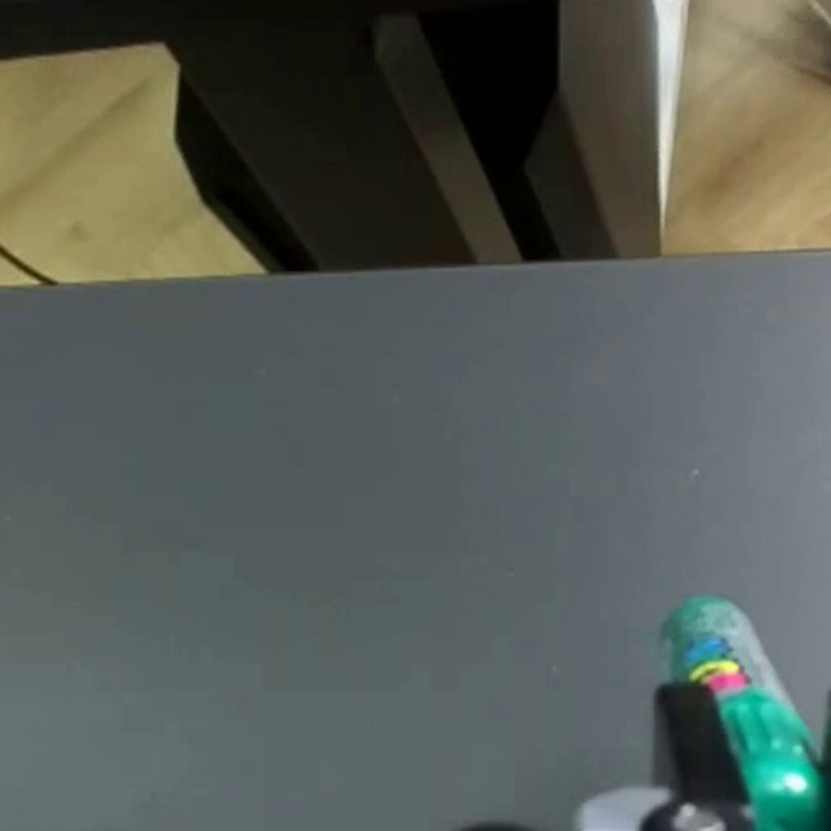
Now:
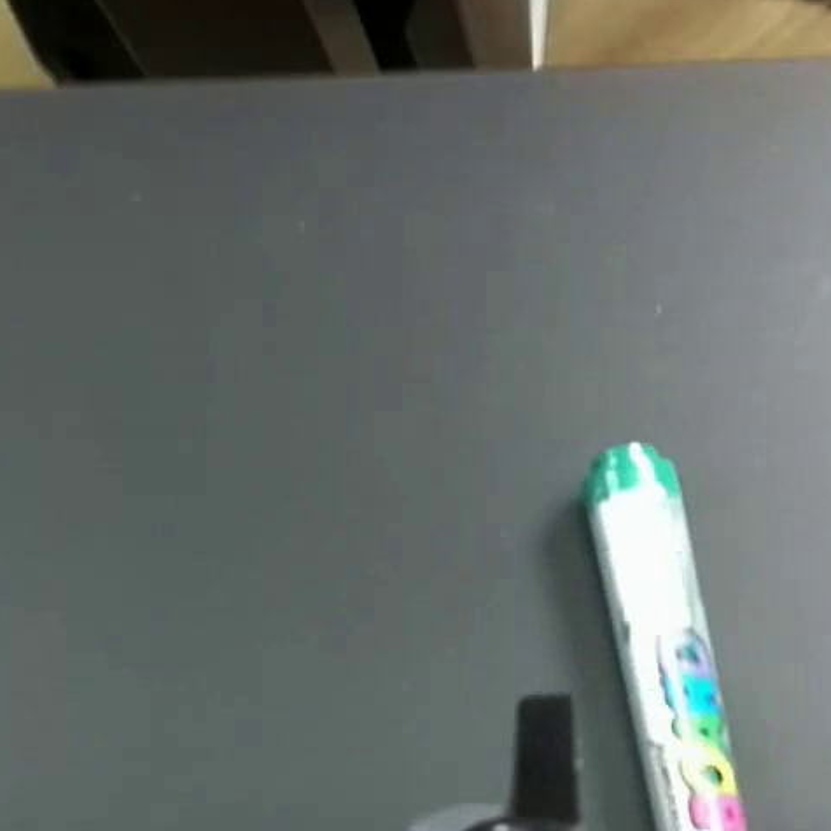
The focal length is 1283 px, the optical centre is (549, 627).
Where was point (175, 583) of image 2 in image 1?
[278, 711]
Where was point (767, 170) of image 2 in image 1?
[791, 354]
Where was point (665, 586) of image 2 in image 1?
hidden
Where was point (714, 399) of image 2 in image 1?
[740, 557]
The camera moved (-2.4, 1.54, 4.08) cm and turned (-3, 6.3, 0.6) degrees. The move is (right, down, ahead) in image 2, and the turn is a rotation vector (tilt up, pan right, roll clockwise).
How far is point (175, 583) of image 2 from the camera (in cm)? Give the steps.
Match in image 1: (278, 711)
Lens distortion: small
With the camera's turn undone = (278, 711) rotated by (3, -6.3, -0.6) degrees = (128, 649)
Parallax in y = 649 - 583 = 66 px
Pixels from centre = 649 - 627 = 22 px
Depth = (focal length * move down - pixels from centre * move ahead) / parallax = (1283 * 1.54 - 22 * 4.08) / 66 = (1975.82 - 89.76) / 66 = 1886.06 / 66 = 28.6 cm
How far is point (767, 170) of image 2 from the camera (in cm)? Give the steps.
Match in image 1: (791, 354)
Lens distortion: small
With the camera's turn undone = (791, 354) rotated by (3, -6.3, -0.6) degrees = (646, 286)
Parallax in x = 646 - 767 = -121 px
Pixels from centre = 646 - 549 = 97 px
Depth = (focal length * move right - pixels from centre * move ahead) / parallax = (1283 * (-2.4) - 97 * 4.08) / (-121) = (-3079.2 - 395.76) / (-121) = -3474.96 / (-121) = 28.7 cm
